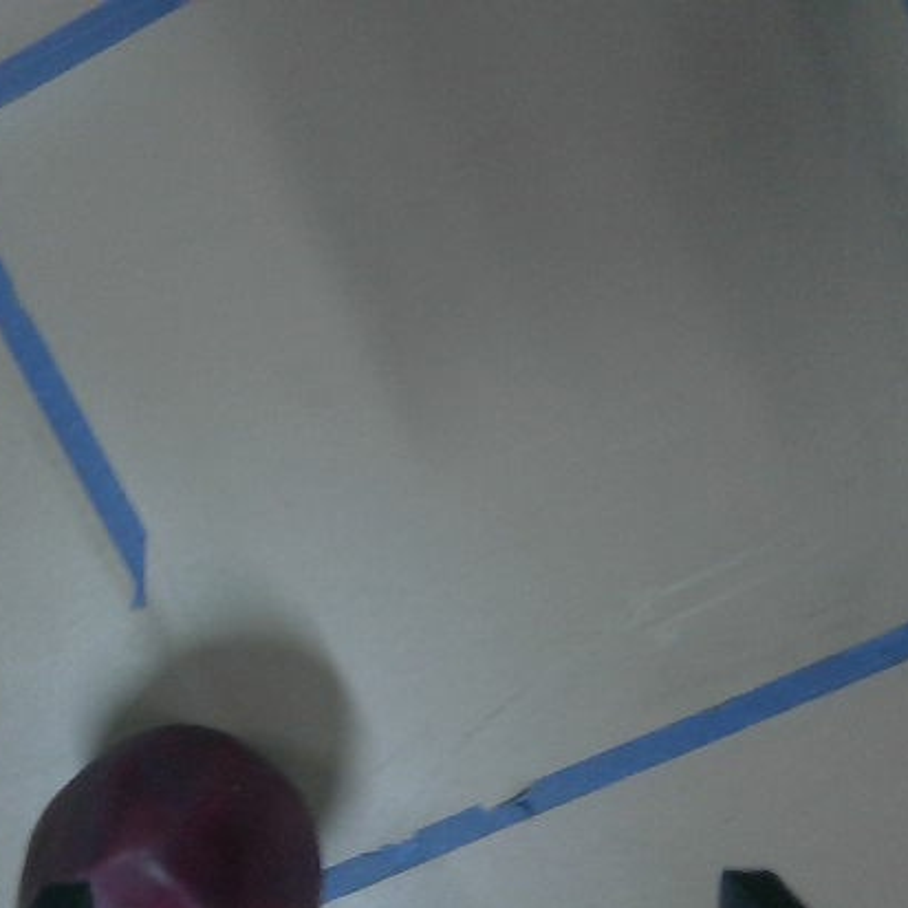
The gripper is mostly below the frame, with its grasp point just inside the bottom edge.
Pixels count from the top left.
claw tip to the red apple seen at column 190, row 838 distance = 3.4 in
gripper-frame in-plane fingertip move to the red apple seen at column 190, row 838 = 1.7 in left, 0.8 in down
